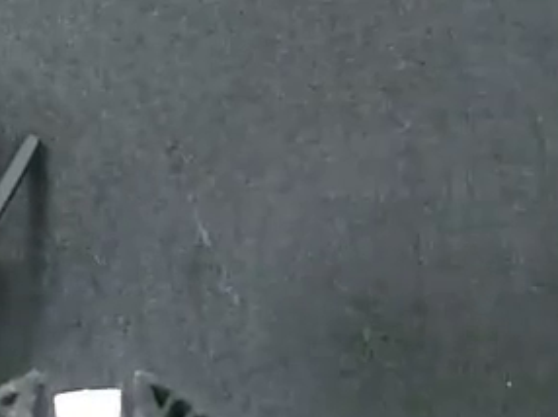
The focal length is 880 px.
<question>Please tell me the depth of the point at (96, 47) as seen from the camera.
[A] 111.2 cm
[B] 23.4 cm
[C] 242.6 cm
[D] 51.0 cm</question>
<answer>[B] 23.4 cm</answer>
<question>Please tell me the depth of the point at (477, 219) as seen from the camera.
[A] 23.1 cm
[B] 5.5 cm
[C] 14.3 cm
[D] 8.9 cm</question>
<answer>[A] 23.1 cm</answer>
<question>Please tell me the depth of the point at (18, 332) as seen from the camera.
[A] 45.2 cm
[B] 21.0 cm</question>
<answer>[B] 21.0 cm</answer>
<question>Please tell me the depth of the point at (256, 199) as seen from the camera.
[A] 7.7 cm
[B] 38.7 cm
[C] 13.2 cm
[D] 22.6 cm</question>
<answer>[D] 22.6 cm</answer>
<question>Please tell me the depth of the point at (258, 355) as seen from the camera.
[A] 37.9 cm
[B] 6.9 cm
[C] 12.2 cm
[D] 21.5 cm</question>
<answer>[D] 21.5 cm</answer>
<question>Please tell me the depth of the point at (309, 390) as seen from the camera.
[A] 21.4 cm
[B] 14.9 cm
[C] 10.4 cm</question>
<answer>[A] 21.4 cm</answer>
